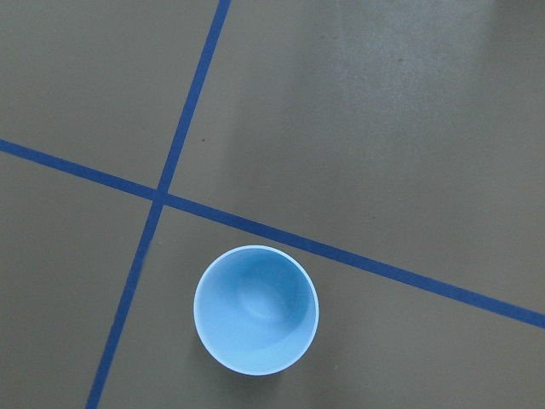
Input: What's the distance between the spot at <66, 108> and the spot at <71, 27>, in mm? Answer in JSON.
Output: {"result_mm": 73}
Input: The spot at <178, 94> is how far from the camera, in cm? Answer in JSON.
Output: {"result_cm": 33.5}
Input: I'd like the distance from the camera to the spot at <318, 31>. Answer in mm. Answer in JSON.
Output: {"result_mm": 324}
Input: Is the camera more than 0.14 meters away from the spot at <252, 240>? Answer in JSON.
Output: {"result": true}
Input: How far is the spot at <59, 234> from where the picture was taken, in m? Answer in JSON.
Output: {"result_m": 0.341}
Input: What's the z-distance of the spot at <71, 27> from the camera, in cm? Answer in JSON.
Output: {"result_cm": 34.8}
